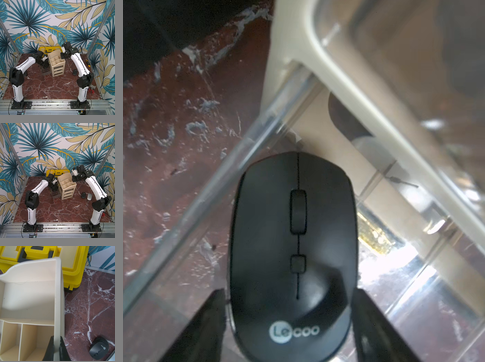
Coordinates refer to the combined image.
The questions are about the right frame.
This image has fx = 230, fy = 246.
how much up/down does the arm need to go, in the gripper's frame, to face the black mouse at <293, 241> straight on
Measure in centimetres.

1.8 up

If we only count the gripper's forward direction, how far is the black mouse at <293, 241> from the fingertips, in centimetres? Number only.

1.2

